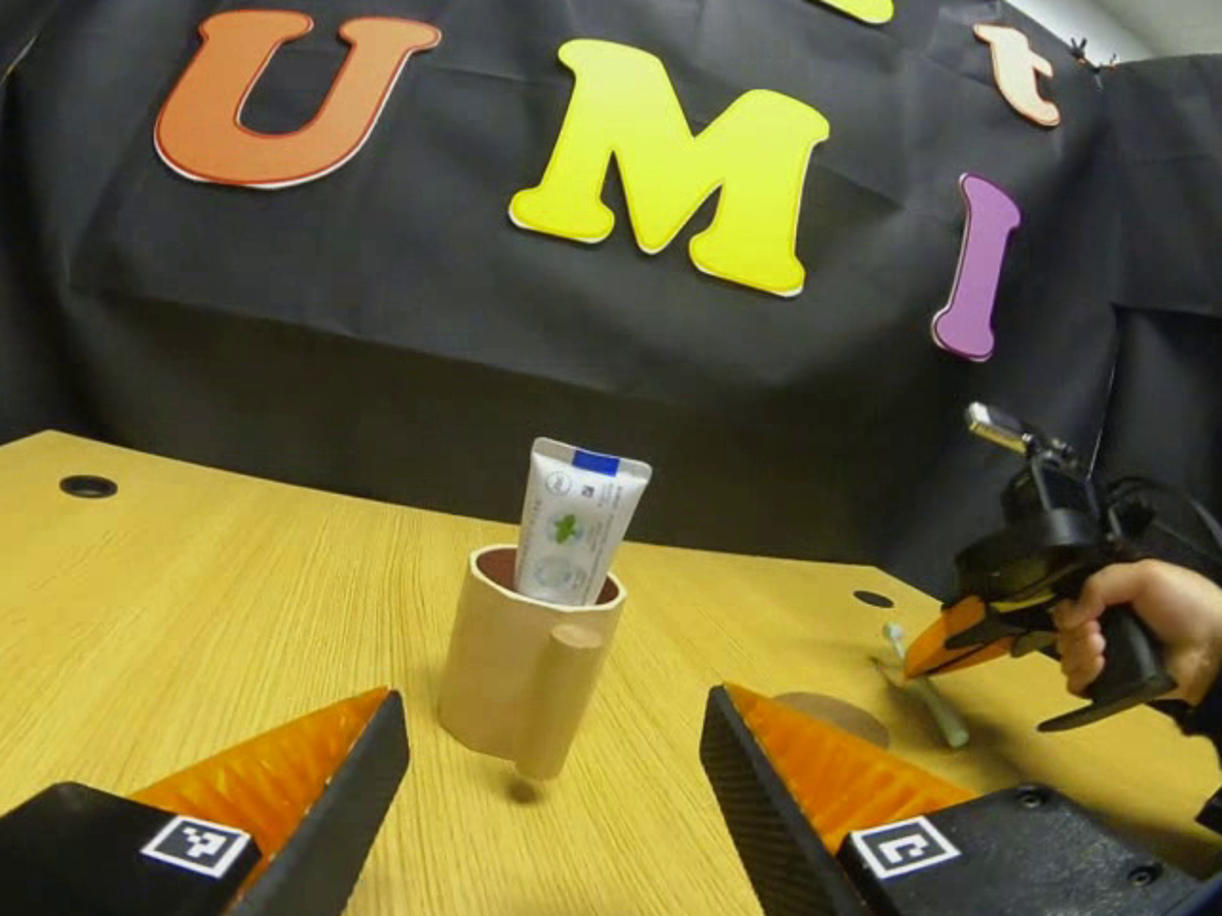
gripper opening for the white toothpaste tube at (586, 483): 42 millimetres
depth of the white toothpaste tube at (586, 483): 237 millimetres
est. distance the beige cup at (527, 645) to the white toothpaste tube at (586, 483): 83 millimetres
